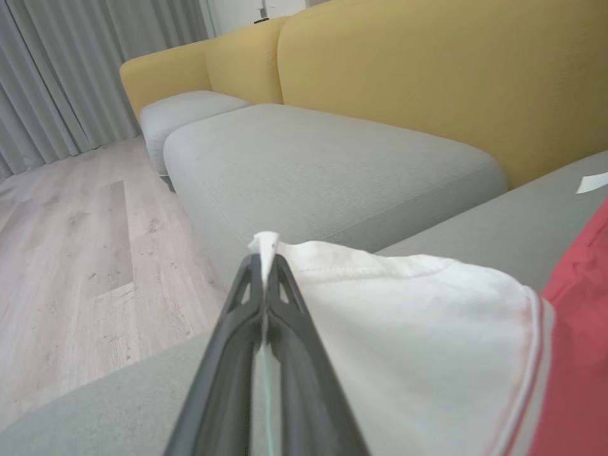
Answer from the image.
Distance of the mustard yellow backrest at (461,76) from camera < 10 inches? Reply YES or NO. NO
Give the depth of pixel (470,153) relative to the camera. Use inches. about 26.4 inches
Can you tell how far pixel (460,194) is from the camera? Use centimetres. about 59.7 centimetres
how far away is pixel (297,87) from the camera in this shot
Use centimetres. about 134.6 centimetres
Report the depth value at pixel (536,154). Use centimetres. about 66.0 centimetres
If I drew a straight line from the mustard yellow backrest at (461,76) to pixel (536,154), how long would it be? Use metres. about 0.226 metres
